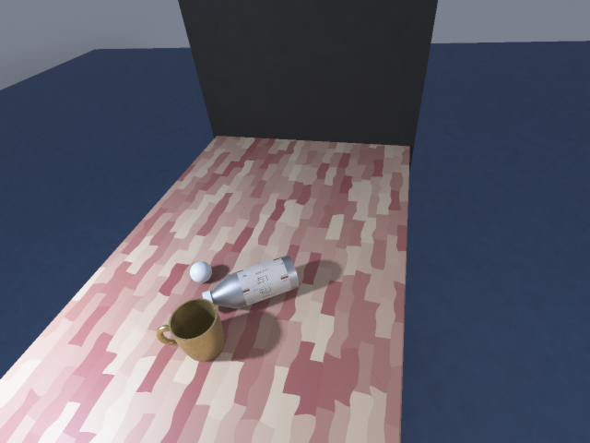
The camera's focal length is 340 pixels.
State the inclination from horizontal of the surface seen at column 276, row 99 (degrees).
90

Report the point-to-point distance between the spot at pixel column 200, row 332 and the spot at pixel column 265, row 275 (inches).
5

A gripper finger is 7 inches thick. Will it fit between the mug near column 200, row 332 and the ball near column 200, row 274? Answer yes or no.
no

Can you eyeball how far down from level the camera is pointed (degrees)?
41

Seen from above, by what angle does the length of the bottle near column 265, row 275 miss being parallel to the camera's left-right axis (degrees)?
21

